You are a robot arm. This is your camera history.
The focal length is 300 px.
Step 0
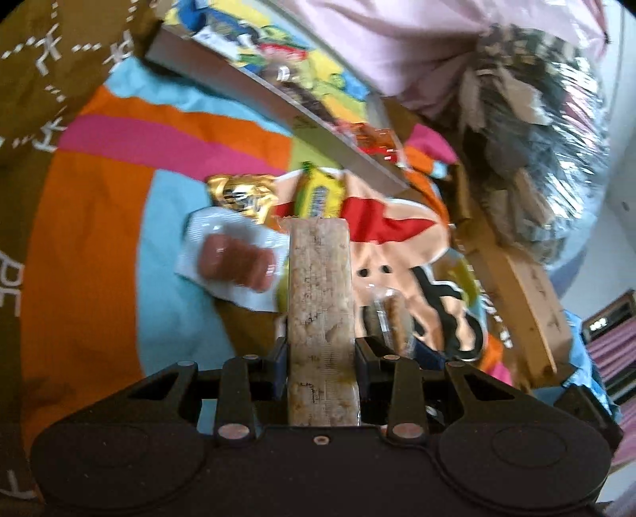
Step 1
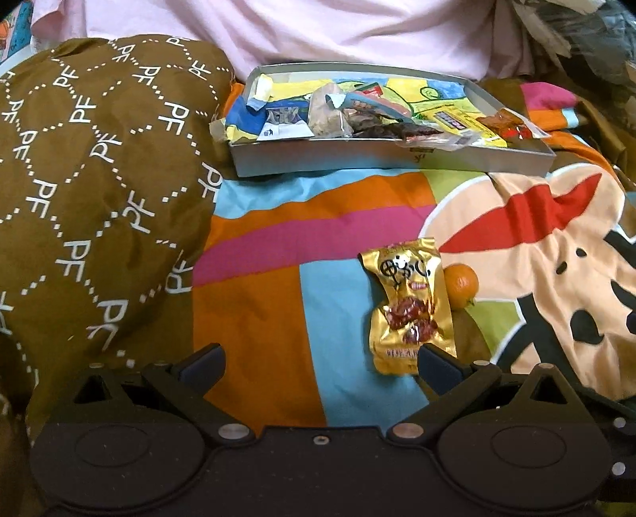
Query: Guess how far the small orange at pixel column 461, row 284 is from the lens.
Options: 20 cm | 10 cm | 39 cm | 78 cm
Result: 20 cm
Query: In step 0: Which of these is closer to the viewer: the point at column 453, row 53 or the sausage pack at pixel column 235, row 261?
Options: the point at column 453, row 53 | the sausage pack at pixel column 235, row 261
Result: the sausage pack at pixel column 235, row 261
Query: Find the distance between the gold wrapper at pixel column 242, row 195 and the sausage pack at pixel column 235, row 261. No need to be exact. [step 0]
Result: 5 cm
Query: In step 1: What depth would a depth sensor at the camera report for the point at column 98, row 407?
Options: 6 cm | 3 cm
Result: 6 cm
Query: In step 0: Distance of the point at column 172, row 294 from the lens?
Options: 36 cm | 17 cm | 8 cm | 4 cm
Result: 17 cm
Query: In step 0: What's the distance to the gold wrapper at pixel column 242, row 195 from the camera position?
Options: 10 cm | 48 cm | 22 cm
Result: 22 cm
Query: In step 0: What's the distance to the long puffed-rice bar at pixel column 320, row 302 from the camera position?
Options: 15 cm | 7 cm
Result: 15 cm
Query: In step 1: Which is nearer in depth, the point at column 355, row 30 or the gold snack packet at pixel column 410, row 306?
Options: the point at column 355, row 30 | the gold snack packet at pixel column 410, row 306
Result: the gold snack packet at pixel column 410, row 306
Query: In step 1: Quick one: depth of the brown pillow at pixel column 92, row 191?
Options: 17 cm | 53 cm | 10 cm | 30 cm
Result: 17 cm
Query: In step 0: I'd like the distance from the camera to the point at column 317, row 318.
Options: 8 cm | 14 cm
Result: 14 cm
